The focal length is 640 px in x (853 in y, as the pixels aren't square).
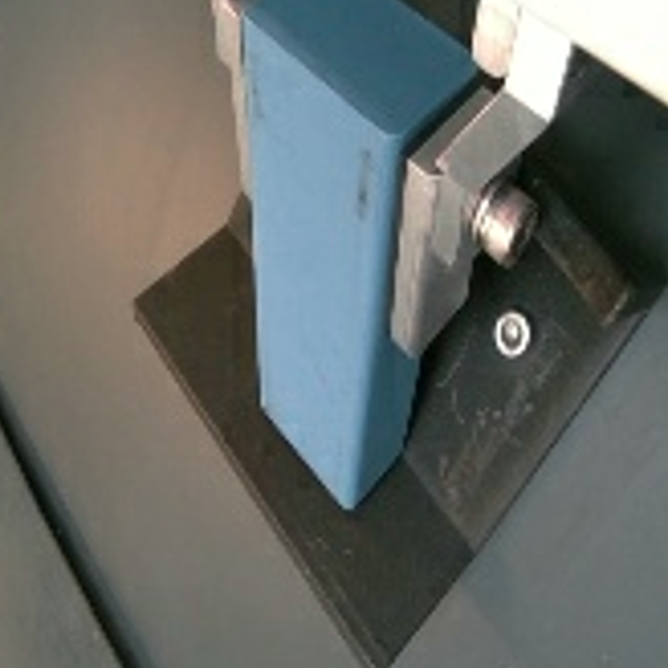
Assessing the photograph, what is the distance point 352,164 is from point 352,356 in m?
0.039

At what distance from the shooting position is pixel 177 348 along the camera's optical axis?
20.6cm

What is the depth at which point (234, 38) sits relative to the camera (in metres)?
0.129

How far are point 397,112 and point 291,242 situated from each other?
0.041 meters

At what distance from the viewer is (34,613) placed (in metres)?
0.277

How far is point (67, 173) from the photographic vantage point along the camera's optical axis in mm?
283

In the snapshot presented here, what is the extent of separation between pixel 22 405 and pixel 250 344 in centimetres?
16.6

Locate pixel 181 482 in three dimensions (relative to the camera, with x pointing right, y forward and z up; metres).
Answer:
(-0.062, 0.257, -0.046)

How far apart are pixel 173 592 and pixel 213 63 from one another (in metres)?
0.161

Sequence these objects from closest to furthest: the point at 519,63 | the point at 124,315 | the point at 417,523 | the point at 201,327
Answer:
the point at 519,63
the point at 417,523
the point at 201,327
the point at 124,315

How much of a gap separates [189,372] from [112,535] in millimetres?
111

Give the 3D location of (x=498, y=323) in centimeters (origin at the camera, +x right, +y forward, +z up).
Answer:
(4.4, 17.2, 0.2)

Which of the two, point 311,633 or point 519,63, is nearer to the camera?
point 519,63

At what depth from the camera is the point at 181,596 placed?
10.26 inches

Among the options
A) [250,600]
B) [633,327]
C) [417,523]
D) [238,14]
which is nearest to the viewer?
[238,14]

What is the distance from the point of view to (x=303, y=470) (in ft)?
0.631

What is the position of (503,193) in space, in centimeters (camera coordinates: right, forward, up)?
(2.9, 10.9, 1.8)

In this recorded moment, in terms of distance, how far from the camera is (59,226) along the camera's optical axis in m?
0.288

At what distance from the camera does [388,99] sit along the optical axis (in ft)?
0.368

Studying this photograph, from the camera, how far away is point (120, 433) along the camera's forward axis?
0.275 metres

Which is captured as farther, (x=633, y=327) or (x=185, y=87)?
(x=185, y=87)

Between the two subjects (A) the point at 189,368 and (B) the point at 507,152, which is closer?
(B) the point at 507,152

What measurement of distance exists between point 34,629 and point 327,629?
14.1cm
